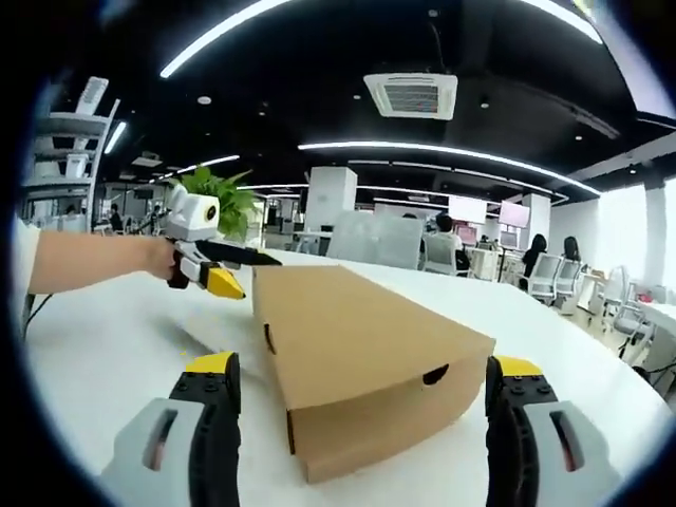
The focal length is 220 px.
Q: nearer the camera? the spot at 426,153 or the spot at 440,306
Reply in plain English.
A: Comparing the spot at 426,153 with the spot at 440,306, the nearer to the camera is the spot at 440,306.
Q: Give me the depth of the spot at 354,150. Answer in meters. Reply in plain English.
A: The depth of the spot at 354,150 is 4.255 m.
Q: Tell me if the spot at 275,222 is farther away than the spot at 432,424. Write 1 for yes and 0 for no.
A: 1
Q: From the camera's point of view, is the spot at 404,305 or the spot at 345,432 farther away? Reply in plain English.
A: Between the spot at 404,305 and the spot at 345,432, the one that lies farther from the camera is the spot at 404,305.
